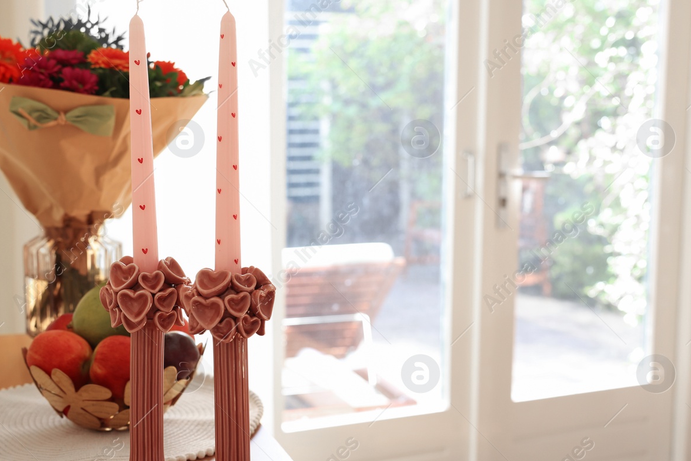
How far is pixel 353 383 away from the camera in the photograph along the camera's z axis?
2.16 meters

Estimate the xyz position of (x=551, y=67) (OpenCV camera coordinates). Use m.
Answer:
(0.62, -0.49, 2.30)

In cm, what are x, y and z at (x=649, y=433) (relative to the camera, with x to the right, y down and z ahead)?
(102, 68, 253)

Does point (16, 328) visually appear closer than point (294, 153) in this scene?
Yes

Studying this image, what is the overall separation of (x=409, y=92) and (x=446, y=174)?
0.86ft

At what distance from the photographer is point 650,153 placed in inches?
96.3

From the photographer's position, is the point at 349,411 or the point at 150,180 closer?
the point at 150,180

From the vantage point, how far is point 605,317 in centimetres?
250

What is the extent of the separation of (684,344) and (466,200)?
936 mm

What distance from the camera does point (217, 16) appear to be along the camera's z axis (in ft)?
5.78

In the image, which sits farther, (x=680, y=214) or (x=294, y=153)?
(x=680, y=214)

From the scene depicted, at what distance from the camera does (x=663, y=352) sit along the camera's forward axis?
2.50m

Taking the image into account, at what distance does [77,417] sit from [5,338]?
49cm

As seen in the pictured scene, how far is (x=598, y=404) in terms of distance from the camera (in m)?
2.44

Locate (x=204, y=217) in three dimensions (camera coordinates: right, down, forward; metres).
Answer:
(-0.34, -0.03, 1.78)

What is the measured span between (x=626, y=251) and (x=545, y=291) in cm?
33

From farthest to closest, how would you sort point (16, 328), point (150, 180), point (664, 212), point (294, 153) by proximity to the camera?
point (664, 212) → point (294, 153) → point (16, 328) → point (150, 180)

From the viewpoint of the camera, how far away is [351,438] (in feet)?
6.90

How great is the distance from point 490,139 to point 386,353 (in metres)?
0.70

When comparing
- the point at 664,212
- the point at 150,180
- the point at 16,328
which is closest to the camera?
the point at 150,180

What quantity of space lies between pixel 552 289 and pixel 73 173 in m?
1.75

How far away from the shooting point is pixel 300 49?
2.02 m

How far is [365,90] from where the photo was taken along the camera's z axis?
2.12 metres
